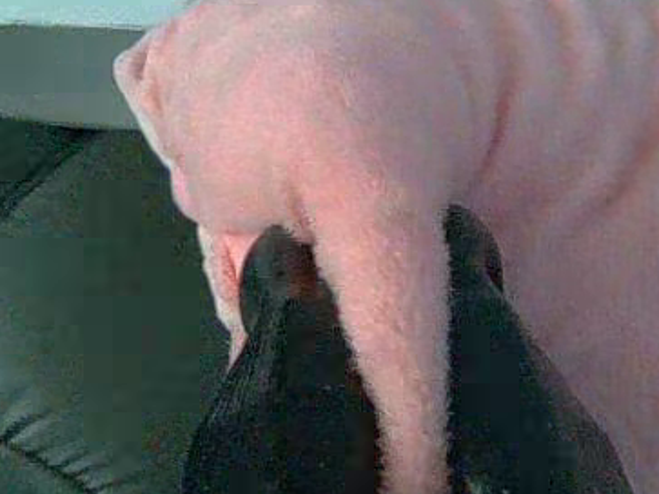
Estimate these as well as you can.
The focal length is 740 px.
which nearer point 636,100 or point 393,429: point 393,429
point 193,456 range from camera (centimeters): 7
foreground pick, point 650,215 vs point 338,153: point 338,153
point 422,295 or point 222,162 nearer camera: point 422,295
